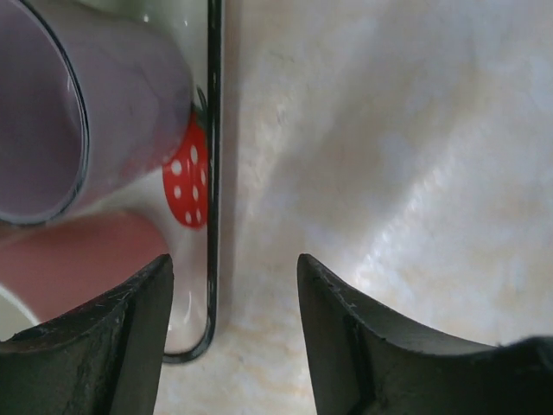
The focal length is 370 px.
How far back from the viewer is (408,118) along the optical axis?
177 mm

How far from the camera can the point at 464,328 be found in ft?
0.668

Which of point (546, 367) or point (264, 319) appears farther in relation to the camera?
point (264, 319)

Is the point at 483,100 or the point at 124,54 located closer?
the point at 124,54

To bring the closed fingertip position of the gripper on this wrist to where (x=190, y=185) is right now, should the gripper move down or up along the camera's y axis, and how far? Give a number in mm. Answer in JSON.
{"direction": "up", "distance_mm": 34}

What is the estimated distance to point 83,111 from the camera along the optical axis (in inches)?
4.52

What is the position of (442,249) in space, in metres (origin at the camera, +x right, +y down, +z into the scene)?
(0.082, 0.021, 0.193)

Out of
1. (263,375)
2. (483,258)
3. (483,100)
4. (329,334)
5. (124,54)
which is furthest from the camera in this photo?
(263,375)

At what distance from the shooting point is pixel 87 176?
0.403ft

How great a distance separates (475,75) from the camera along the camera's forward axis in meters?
0.165

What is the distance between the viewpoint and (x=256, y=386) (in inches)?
10.03

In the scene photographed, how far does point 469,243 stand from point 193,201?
145 millimetres

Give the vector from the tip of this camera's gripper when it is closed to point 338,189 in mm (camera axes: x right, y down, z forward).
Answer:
(48, -31, 48)

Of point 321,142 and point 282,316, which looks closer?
point 321,142

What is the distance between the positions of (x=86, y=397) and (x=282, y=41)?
166 millimetres

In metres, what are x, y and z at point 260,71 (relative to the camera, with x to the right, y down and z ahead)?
(-0.008, -0.068, 0.186)

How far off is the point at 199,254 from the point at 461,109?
15.8 centimetres

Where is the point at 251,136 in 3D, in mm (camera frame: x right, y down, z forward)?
(-14, -38, 198)

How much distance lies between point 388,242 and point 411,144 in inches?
2.01

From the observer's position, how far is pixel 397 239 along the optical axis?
19.7 centimetres

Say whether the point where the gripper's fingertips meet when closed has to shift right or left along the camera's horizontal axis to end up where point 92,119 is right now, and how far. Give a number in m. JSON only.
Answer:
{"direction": "left", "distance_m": 0.044}

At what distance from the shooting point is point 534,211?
177mm

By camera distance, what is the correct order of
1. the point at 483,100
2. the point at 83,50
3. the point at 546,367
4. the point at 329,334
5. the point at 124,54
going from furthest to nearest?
the point at 483,100
the point at 124,54
the point at 83,50
the point at 329,334
the point at 546,367

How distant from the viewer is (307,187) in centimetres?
20.0

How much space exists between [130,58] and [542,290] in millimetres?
214

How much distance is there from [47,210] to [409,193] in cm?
16.1

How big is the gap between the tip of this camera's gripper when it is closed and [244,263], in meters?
0.078
